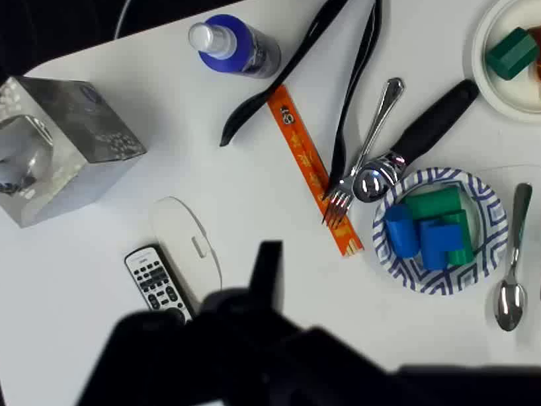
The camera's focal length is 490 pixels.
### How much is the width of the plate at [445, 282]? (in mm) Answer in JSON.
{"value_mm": 150}

